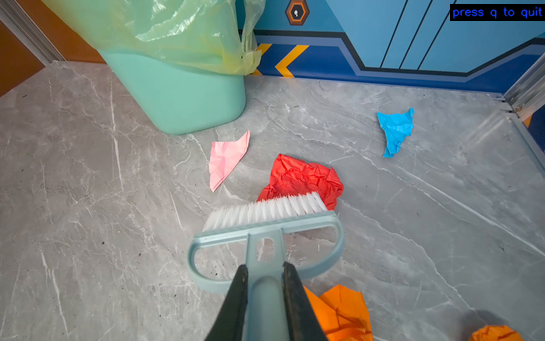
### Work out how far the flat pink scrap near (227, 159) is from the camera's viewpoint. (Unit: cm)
I'd say 32.2 cm.

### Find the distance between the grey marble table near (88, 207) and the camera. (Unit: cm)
That's 29.3 cm.

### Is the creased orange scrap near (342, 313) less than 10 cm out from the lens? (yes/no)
no

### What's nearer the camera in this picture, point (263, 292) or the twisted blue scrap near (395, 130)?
Point (263, 292).

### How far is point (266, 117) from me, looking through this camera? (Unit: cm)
Somewhere near 37.6 cm.

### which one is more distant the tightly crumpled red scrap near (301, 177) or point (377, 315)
That would be the tightly crumpled red scrap near (301, 177).

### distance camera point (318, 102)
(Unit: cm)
Roughly 39.2 cm.

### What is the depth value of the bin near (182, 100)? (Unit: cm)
It's 30.3 cm away.

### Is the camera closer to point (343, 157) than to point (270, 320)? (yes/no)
no

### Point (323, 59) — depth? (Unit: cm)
I'd estimate 43.3 cm.

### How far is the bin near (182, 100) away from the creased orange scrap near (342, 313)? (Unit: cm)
About 33.2 cm, straight-line.

